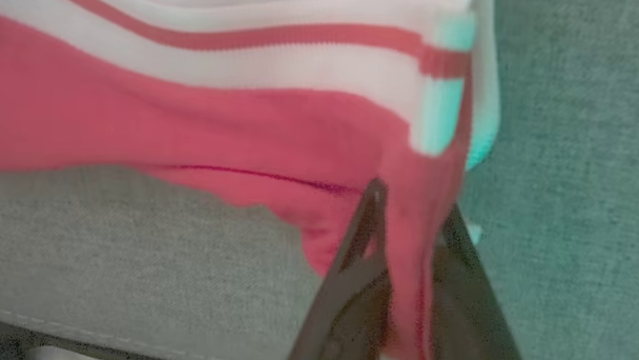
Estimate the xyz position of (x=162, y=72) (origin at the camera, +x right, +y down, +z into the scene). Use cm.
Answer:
(-3.6, -2.5, 12.7)

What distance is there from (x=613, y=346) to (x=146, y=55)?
13.3cm

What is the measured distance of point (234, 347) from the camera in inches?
6.31

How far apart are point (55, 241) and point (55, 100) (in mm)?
45

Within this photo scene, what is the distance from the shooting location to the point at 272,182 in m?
0.127

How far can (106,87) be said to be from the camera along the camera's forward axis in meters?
0.135

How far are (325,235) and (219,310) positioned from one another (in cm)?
4.7

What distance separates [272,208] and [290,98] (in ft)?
0.090

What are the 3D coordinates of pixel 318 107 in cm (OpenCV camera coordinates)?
(0.0, -1.6, 11.7)

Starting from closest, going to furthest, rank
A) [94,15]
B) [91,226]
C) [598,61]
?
[598,61]
[94,15]
[91,226]

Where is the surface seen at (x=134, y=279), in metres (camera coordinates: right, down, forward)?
(-0.053, 0.028, 0.161)

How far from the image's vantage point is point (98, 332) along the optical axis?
0.573 ft

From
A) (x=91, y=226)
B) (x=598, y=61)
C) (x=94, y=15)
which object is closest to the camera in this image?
(x=598, y=61)

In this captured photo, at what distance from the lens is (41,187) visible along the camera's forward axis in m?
0.154

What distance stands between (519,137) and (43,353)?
478mm

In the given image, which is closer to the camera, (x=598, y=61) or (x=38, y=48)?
(x=598, y=61)

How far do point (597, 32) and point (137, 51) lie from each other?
0.342ft

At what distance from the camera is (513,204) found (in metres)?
0.119

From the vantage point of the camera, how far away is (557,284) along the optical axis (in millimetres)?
121

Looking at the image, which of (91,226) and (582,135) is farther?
(91,226)

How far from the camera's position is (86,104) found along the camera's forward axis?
13.8cm

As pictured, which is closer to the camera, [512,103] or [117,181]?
[512,103]

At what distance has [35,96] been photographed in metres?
0.141
